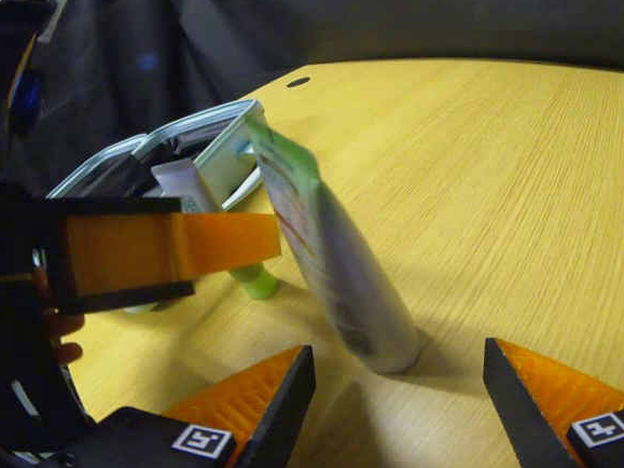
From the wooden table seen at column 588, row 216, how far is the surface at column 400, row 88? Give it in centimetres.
About 40.1 centimeters apart.
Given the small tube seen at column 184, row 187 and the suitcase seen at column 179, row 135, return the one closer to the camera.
I'd say the small tube.
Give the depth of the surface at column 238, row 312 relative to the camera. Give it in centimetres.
Around 26.0 centimeters.
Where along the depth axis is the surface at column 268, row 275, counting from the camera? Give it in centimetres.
Around 26.0 centimeters.
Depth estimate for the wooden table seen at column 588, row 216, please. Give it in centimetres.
Its depth is about 19.1 centimeters.
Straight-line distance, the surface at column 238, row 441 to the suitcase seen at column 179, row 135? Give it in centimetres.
Roughly 51.5 centimeters.
